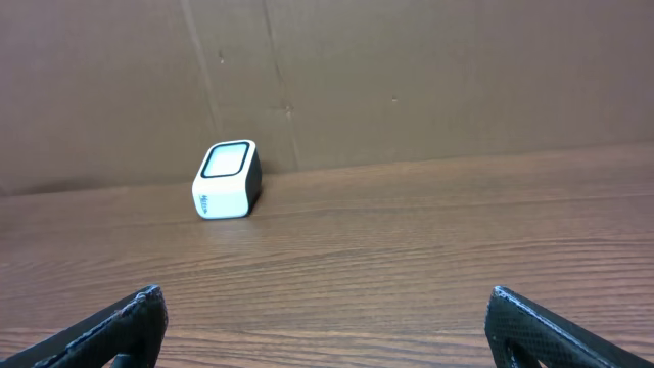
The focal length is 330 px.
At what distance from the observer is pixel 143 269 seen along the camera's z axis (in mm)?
441

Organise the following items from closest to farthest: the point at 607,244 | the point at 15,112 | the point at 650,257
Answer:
the point at 650,257 → the point at 607,244 → the point at 15,112

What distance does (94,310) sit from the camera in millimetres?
382

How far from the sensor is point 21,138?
742 millimetres

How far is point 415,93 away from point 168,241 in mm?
464

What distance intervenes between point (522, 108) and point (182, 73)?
1.984 ft

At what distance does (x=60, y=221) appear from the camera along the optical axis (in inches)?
24.32

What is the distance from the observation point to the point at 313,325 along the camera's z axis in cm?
31.6

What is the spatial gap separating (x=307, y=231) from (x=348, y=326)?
173mm

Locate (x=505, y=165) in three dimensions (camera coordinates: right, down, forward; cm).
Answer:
(30.0, -2.9, 54.7)

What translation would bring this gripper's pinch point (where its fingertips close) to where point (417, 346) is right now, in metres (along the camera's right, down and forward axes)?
(0.079, 0.104, 0.185)

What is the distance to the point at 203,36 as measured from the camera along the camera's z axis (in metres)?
0.577

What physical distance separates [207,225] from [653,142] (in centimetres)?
73.1

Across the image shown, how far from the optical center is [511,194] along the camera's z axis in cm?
46.5

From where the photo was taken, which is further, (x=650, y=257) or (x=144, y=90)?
(x=144, y=90)

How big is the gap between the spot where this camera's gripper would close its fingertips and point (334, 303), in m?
0.258

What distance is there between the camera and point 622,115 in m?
0.535

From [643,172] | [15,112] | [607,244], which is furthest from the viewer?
[15,112]

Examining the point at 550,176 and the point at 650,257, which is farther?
the point at 550,176

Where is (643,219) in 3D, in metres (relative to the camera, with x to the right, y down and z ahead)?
(0.367, 0.042, 0.378)

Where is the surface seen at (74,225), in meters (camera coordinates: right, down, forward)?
(-0.453, 0.078, 0.595)

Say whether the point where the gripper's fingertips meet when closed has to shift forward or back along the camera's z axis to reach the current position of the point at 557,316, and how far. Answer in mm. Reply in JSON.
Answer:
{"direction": "back", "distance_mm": 23}

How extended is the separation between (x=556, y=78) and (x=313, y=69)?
395 mm

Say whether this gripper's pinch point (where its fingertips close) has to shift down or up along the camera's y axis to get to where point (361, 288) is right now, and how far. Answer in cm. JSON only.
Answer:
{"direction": "down", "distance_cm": 7.7}

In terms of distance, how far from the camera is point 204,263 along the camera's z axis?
16.97 inches

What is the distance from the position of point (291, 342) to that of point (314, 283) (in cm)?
7.6

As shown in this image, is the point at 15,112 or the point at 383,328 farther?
the point at 15,112
